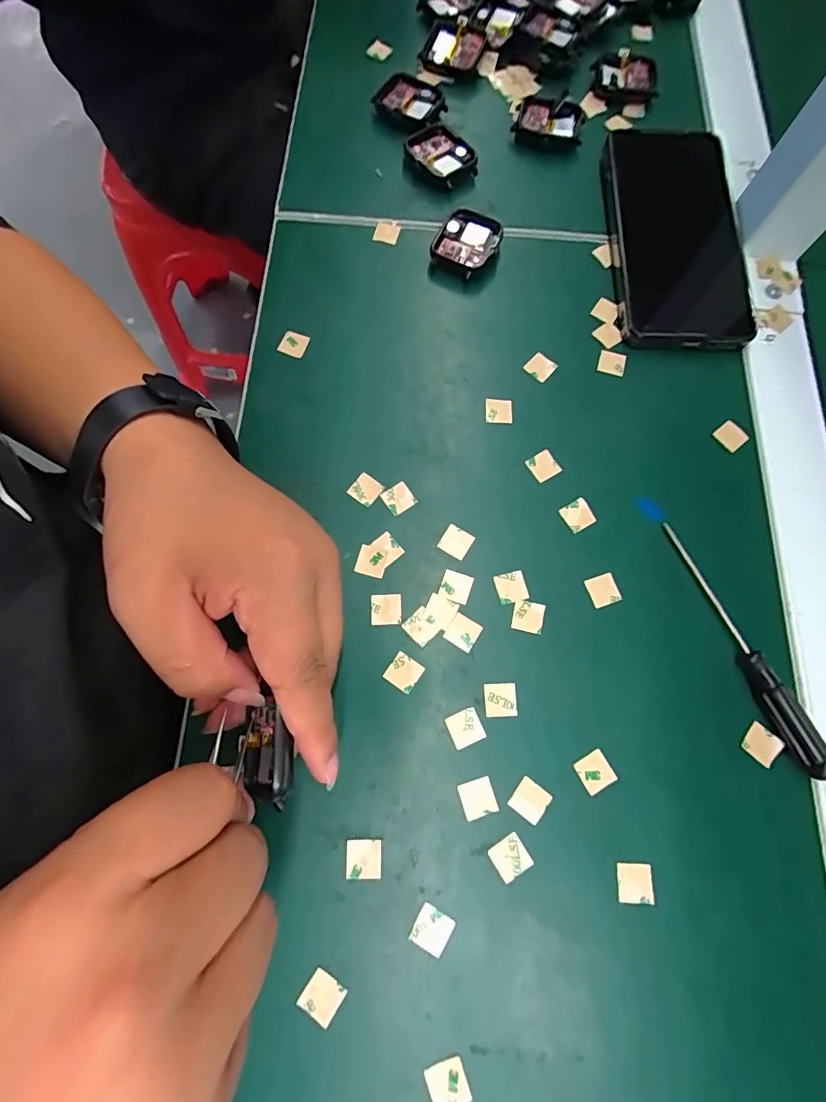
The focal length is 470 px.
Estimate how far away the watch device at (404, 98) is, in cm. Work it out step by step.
Edges: (388, 78), (436, 121)
True size ≈ 4.5 cm
Apparent size = √((436 − 388)² + (121 − 78)²) = 64 px
Depth = focal length × true size / apparent size = 470 × 4.5 / 64 = 33.0 cm
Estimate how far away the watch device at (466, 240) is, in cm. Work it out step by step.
Edges: (489, 217), (459, 277)
True size ≈ 4.3 cm
Apparent size = √((489 − 459)² + (277 − 217)²) = 67 px
Depth = focal length × true size / apparent size = 470 × 4.3 / 67 = 30.2 cm
